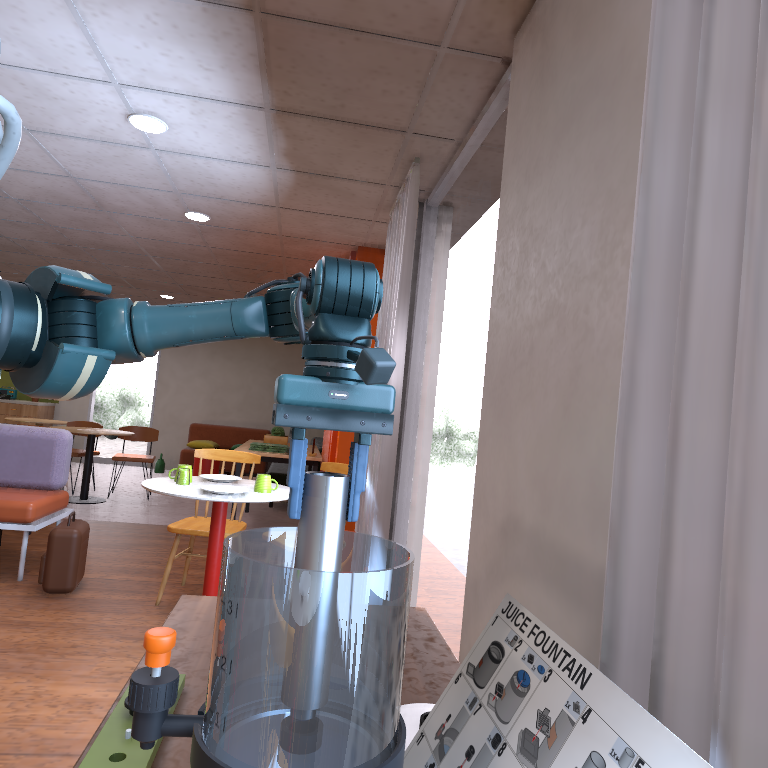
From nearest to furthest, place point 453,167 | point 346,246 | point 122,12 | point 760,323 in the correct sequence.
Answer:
point 760,323 < point 122,12 < point 453,167 < point 346,246

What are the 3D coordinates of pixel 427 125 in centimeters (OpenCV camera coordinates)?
(18.1, -107.3, 243.2)

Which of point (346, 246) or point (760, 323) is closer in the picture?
point (760, 323)

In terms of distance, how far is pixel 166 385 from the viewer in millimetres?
9526

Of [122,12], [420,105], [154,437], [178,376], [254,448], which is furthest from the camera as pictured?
[178,376]

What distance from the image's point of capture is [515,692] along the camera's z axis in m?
0.648

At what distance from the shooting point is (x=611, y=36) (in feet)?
3.866

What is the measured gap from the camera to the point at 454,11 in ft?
5.701

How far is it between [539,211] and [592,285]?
398 millimetres

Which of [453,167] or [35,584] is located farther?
[35,584]

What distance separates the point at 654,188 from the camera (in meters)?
0.725

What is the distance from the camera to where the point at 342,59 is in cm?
203.8

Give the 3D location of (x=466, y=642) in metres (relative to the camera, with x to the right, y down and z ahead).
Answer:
(0.236, 0.738, 1.673)

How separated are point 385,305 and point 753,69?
8.570 ft

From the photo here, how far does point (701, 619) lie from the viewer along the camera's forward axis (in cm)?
58.8

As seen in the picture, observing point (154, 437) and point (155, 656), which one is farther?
point (154, 437)

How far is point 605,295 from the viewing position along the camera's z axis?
3.583 ft

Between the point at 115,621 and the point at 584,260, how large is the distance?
301.0 cm

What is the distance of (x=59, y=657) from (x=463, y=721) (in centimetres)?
258.1

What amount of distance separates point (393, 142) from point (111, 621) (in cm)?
278.3

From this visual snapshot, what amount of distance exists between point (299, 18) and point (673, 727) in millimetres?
2030

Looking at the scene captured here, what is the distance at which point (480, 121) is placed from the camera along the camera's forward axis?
2273 millimetres

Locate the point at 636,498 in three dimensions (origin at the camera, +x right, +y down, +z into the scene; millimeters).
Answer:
(302, 137, 701)
